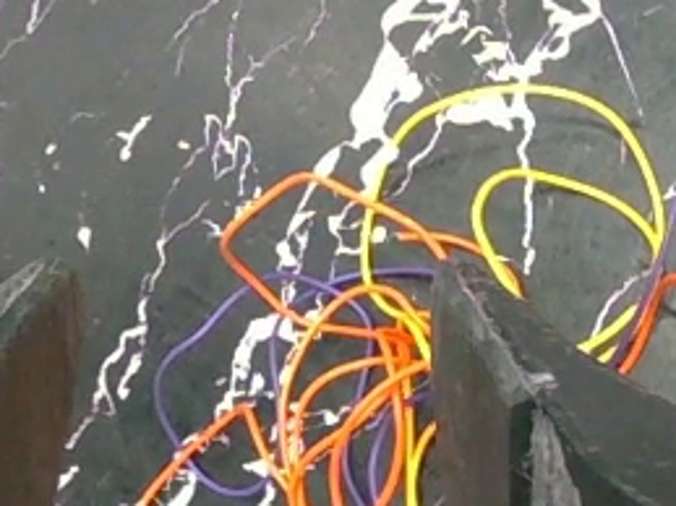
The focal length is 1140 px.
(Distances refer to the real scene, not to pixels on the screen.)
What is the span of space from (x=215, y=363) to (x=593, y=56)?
0.137m

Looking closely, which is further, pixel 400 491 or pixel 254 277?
pixel 254 277

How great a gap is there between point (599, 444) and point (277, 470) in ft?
0.771

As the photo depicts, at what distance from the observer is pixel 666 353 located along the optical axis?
28.1 centimetres

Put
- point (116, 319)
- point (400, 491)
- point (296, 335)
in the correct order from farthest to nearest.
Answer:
1. point (116, 319)
2. point (296, 335)
3. point (400, 491)

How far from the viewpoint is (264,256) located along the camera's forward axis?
33.0 cm

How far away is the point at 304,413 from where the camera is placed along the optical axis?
31.4cm

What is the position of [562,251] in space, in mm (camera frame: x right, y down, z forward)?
(58, -1, 297)

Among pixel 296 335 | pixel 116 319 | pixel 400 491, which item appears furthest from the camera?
pixel 116 319

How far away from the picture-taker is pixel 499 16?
0.318m

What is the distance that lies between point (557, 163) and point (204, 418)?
0.122 meters

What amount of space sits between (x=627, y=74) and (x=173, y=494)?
17.0 cm

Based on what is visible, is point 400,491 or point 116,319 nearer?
point 400,491

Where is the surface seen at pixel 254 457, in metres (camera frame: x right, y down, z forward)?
(-0.023, 0.056, 0.317)

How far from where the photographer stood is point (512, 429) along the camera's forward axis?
3.66 inches

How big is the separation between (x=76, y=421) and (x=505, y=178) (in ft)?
0.479

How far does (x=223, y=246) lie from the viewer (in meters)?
0.336

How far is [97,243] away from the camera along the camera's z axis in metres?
0.354

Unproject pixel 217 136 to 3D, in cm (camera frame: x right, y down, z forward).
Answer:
(-3.7, -3.6, 34.5)

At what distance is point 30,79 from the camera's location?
38.0cm

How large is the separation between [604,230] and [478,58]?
6.2 centimetres

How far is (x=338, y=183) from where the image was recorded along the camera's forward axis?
0.325m
